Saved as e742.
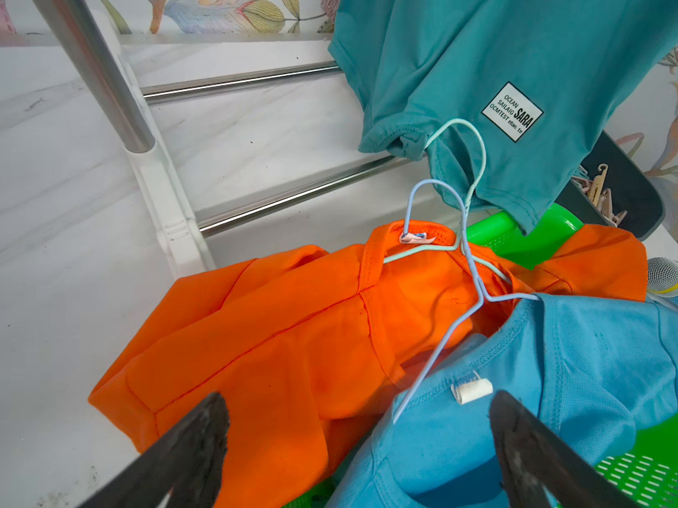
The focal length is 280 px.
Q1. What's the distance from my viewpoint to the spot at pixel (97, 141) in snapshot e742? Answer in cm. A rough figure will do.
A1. 31

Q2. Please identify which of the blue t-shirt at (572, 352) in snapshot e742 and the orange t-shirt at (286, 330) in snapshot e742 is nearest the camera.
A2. orange t-shirt

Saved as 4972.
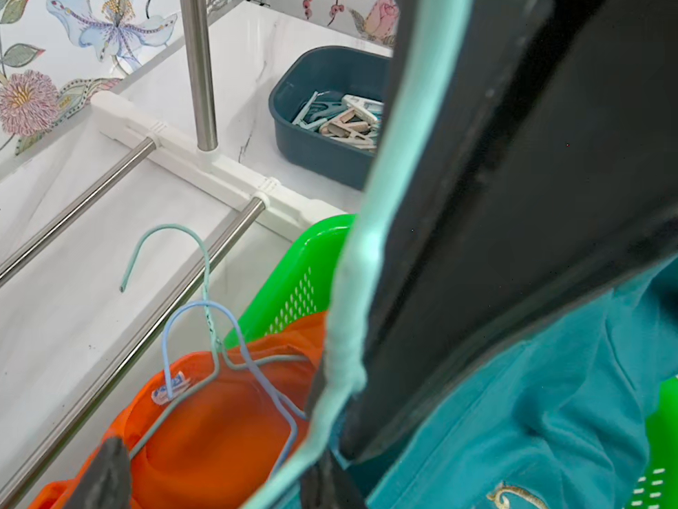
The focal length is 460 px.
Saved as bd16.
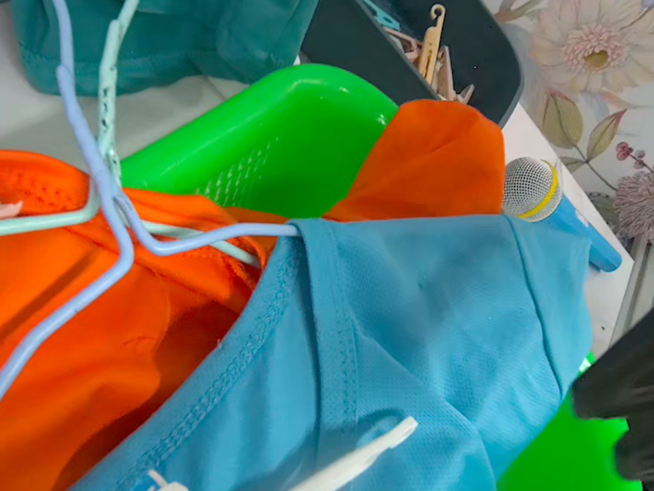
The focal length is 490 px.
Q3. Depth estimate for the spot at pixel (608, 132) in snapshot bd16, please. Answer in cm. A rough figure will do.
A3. 64

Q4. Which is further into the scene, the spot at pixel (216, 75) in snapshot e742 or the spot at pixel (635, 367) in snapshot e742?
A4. spot at pixel (216, 75) in snapshot e742

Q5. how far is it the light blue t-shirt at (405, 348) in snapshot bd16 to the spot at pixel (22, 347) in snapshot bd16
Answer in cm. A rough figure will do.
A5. 13

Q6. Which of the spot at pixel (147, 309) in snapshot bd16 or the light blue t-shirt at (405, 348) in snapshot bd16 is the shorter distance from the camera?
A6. spot at pixel (147, 309) in snapshot bd16

